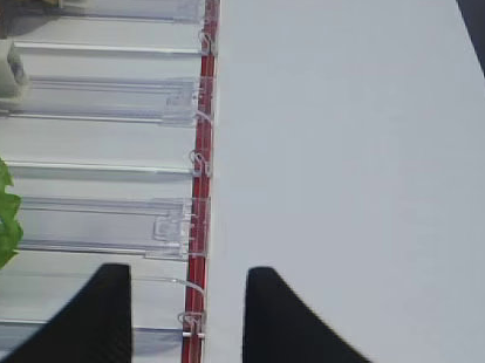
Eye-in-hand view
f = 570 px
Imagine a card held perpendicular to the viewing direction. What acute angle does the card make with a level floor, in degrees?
37°
